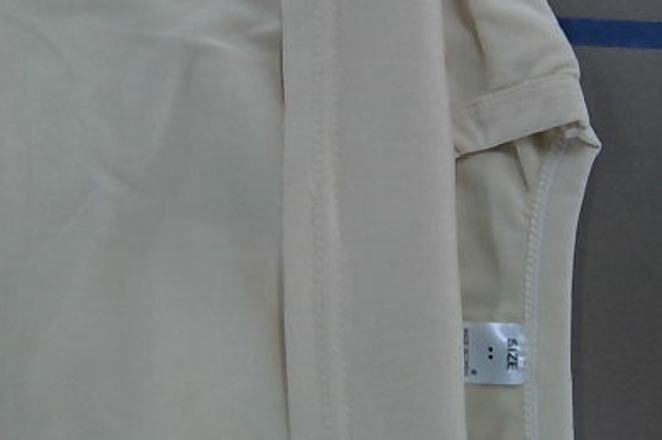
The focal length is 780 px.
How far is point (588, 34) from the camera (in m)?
0.281
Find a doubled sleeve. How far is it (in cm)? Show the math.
Location: (525, 144)
Endpoints: (456, 193), (584, 185)
Size in the image = √((584 − 456)² + (193 − 185)²) = 128 px
Actual size ≈ 4.5 cm
Distance = focal length × actual size / size in the image = 780 × 4.5 / 128 = 27.4 cm
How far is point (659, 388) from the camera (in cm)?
26.1
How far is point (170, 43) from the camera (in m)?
0.285
